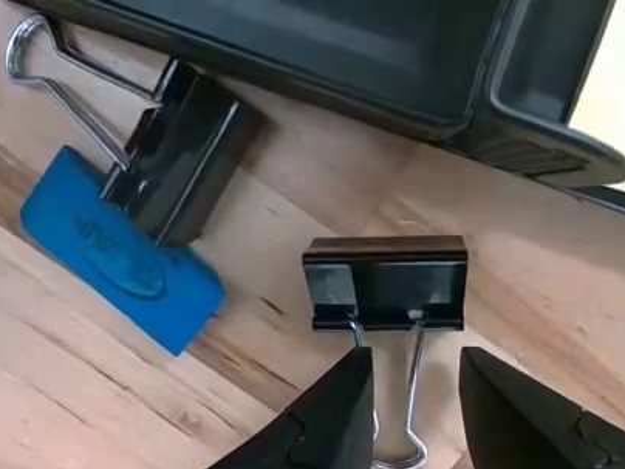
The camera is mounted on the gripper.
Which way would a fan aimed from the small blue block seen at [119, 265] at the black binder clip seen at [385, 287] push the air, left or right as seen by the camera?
right
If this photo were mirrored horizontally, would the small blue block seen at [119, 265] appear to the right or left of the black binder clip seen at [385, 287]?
right
